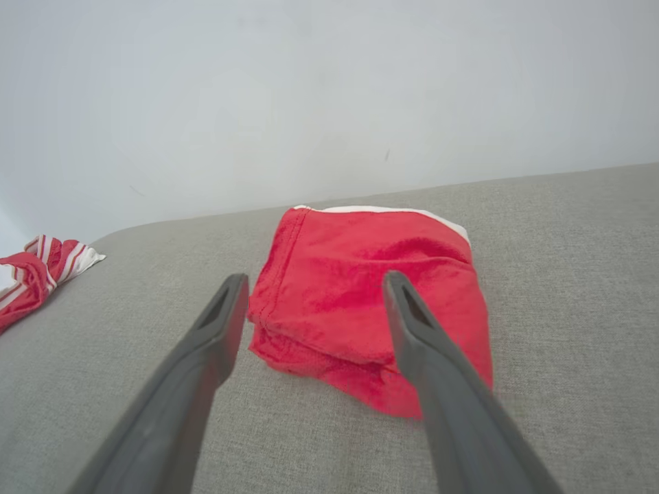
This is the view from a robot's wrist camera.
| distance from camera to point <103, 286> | 16.6 inches |
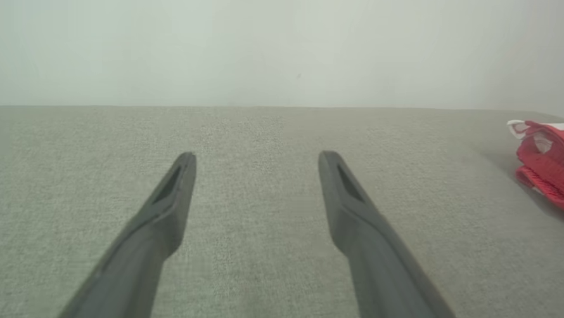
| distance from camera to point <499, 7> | 23.7 inches |
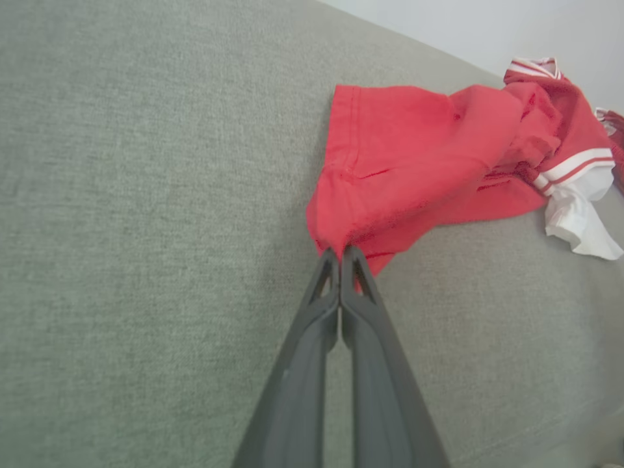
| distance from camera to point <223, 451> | 4.5 inches |
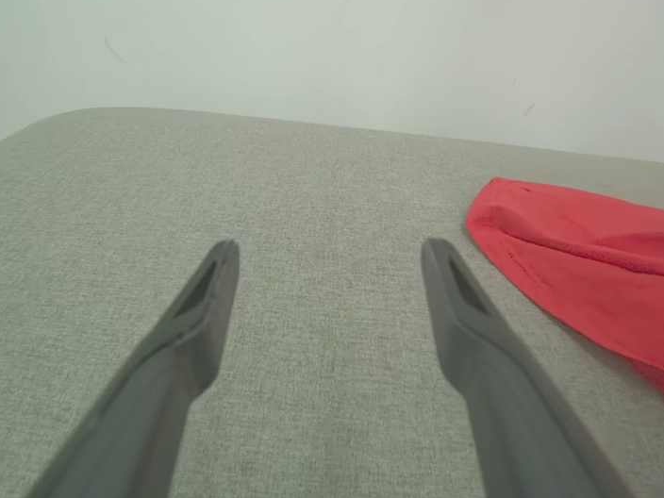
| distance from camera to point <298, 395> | 8.2 inches |
